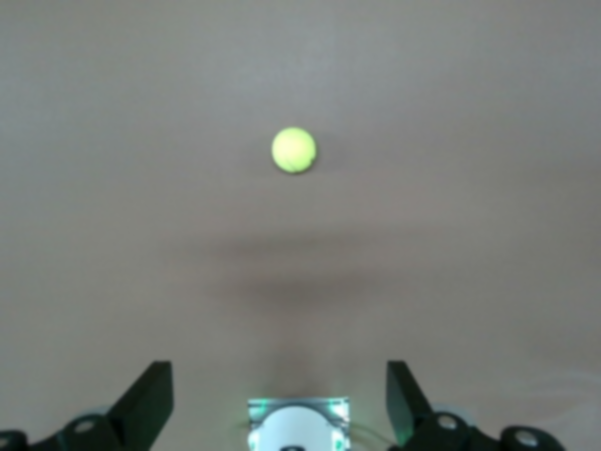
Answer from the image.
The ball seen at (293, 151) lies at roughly 53.1 cm from the camera.
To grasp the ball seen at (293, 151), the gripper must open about 6.6 cm.
